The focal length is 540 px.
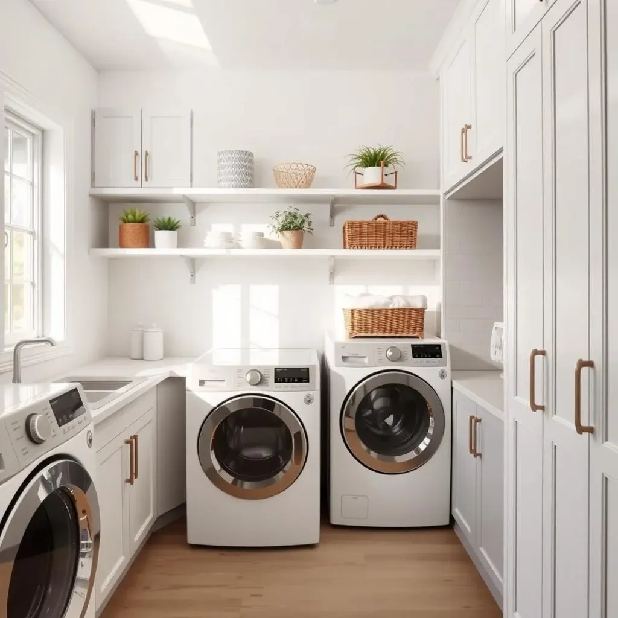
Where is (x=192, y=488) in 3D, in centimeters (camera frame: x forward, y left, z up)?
(262, 57, -87)

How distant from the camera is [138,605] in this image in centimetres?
216

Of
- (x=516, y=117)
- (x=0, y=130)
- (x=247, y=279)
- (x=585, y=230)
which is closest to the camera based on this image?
(x=585, y=230)

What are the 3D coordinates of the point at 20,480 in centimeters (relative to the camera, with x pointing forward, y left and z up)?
(124, 66, -39)

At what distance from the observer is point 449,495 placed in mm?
2797

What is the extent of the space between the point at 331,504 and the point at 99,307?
1.76m

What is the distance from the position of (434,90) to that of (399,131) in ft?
1.07

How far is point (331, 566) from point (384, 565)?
243 mm

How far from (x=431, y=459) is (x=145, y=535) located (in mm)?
1451

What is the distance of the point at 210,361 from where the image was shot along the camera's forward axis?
270 centimetres

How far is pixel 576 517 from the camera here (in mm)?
1287

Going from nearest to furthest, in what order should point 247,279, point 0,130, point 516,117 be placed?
point 516,117 → point 0,130 → point 247,279

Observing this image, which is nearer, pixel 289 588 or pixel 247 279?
pixel 289 588

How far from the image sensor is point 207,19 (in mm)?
2658

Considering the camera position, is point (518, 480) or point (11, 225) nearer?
point (518, 480)

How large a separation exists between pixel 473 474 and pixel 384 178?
1.66 metres

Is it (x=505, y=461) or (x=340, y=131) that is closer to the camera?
(x=505, y=461)

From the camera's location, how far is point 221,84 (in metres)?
3.27

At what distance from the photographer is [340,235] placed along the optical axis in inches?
131

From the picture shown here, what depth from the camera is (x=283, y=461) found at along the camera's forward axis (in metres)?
2.63

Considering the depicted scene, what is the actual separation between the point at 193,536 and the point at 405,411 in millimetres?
1236

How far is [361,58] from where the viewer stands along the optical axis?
123 inches

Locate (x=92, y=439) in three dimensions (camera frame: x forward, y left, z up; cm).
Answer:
(168, 68, -41)
